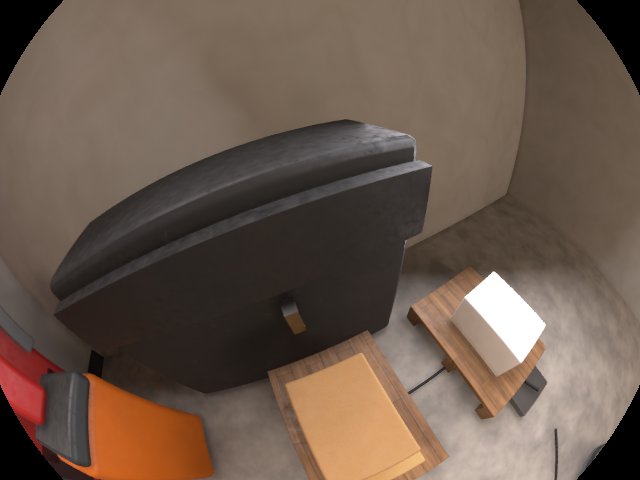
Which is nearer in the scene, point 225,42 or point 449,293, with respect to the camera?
point 225,42

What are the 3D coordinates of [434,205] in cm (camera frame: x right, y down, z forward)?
(108.0, -32.5, 177.9)

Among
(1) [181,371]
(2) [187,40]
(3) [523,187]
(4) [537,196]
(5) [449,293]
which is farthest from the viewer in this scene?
(3) [523,187]

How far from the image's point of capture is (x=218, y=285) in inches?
20.46

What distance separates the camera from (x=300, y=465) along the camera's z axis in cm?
73.8

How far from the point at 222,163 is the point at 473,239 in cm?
239.4

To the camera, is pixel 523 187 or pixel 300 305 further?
pixel 523 187

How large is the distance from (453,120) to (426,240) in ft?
3.992

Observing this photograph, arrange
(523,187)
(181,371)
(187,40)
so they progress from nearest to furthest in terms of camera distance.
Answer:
(187,40) → (181,371) → (523,187)

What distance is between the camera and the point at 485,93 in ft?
3.983

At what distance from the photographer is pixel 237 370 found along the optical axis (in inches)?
39.15

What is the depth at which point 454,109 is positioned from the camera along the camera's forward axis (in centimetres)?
122.6

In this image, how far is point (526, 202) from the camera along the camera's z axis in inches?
83.19

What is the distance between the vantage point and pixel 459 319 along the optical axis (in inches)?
42.52

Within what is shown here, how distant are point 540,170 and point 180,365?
4264 millimetres

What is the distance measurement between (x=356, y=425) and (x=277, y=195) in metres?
0.649

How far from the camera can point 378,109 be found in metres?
1.060

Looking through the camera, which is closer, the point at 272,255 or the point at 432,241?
the point at 272,255

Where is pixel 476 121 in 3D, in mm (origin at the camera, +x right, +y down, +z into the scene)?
(1461, -1106, 1375)

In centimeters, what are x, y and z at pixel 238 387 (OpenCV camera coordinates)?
(-58.0, 105.0, 117.5)

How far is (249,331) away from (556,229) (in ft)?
12.699

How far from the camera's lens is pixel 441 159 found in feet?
4.855

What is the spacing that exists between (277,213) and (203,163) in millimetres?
478
